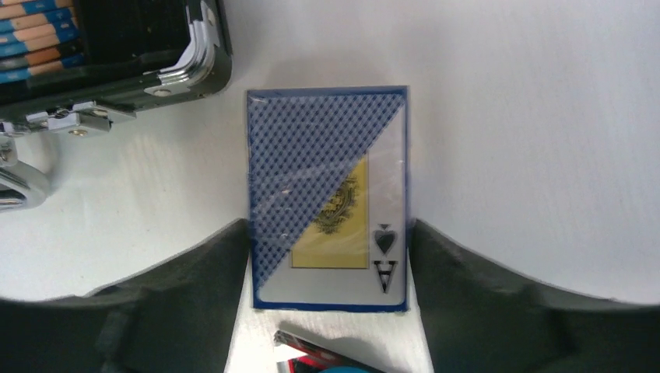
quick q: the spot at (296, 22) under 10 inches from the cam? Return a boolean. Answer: True
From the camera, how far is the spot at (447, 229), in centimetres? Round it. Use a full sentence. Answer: The spot at (447, 229) sits 15 centimetres from the camera.
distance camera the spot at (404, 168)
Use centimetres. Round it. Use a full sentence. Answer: Seen from the camera, the spot at (404, 168) lies at a depth of 15 centimetres.
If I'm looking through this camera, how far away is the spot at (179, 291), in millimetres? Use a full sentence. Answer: The camera sees the spot at (179, 291) at a depth of 78 millimetres.
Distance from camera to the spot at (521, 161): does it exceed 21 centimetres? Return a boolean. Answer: False
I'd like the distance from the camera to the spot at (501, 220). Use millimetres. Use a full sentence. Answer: The spot at (501, 220) appears at a camera distance of 149 millimetres.
